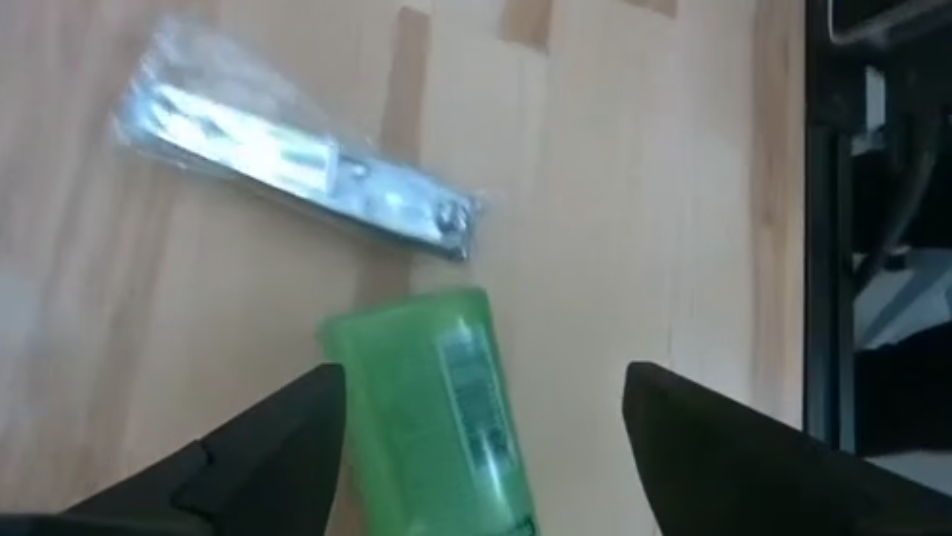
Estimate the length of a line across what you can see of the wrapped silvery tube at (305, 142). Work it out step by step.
Actual size ≈ 8.5 cm
Edge pixels: (136, 73), (477, 213)
Apparent size = √((477 − 136)² + (213 − 73)²) = 369 px
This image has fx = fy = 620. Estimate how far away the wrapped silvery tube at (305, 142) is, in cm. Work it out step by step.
Distance from the camera = focal length × actual size ÷ apparent size = 620 × 8.5 ÷ 369 = 14.3 cm
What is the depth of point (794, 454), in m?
0.07
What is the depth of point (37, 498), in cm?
12.2
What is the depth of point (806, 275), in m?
0.20
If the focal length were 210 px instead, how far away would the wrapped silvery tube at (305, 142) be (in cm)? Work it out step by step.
Distance from the camera = focal length × actual size ÷ apparent size = 210 × 8.5 ÷ 369 = 4.8 cm
